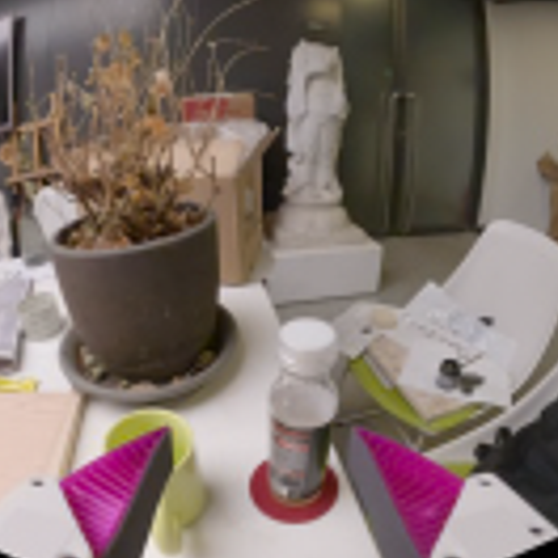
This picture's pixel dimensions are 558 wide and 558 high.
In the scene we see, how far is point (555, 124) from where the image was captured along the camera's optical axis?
2.24 metres

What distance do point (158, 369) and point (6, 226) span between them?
227.1 centimetres

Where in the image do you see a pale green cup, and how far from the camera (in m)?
[183,492], 0.259 m

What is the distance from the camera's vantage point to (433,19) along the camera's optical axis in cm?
246.2

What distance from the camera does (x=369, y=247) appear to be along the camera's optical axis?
2181 millimetres

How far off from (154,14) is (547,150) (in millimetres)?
3265

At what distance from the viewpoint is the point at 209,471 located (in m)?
0.35

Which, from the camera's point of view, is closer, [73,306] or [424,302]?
[73,306]

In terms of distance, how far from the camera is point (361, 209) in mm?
3084

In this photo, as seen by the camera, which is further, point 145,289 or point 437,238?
point 437,238

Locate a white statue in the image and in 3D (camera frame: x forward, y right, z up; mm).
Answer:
(319, 128), at (2042, 240, 883)

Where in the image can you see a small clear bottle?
(302,412)

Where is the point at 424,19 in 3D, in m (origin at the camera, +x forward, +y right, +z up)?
(2.453, 1.315, 2.318)

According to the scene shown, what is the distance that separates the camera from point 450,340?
1.00 m

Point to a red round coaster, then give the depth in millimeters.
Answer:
[293, 513], 301 millimeters

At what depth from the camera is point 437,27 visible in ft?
8.23

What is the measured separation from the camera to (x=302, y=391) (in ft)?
0.82

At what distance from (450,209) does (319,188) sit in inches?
72.92

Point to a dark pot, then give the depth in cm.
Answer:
(141, 298), 38.6 cm

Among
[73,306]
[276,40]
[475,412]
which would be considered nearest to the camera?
[73,306]

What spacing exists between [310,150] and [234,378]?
1.85 metres

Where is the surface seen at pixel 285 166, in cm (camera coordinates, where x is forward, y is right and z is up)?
(265.5, 5.1, 83.1)
